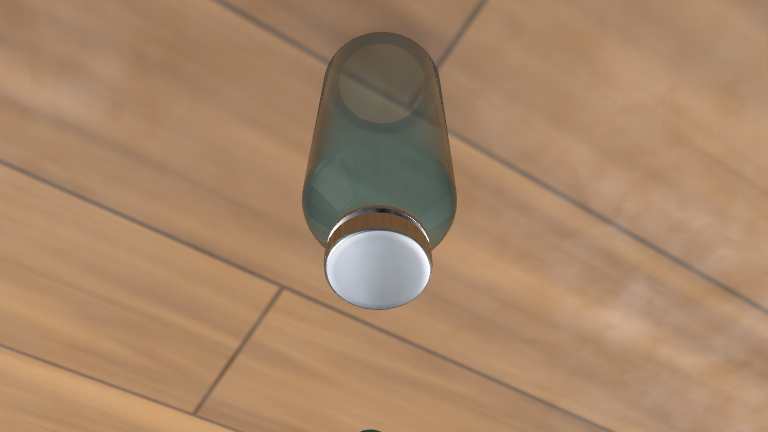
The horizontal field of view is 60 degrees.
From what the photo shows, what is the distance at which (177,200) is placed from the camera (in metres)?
0.338

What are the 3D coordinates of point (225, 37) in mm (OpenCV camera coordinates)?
(-69, -77, 289)

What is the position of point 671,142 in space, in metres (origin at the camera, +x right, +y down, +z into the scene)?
(0.137, -0.035, 0.317)

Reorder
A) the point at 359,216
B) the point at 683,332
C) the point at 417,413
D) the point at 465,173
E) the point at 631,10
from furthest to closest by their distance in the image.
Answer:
the point at 417,413, the point at 683,332, the point at 465,173, the point at 631,10, the point at 359,216

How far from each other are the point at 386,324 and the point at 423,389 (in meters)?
0.062

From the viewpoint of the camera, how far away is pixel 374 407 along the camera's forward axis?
432 millimetres

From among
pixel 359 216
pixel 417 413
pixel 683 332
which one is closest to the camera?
pixel 359 216

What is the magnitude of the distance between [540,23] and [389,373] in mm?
230

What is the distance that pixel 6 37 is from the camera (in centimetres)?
28.9

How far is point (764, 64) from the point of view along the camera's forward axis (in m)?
0.294

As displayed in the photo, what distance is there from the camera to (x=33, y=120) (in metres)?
0.313

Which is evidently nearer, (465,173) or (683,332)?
(465,173)

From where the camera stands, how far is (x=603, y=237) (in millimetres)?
350

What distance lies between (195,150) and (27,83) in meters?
0.078

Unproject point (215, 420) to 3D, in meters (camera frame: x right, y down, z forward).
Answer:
(-0.111, 0.135, 0.441)

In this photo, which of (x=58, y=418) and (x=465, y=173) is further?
(x=58, y=418)

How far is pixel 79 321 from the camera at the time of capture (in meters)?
0.388

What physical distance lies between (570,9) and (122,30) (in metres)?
0.191

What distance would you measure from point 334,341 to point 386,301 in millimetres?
203

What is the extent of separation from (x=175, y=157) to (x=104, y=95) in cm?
4.2

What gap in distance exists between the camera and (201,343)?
1.307ft

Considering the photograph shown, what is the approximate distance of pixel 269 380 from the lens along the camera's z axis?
1.369 feet

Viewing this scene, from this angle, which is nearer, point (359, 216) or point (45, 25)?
point (359, 216)
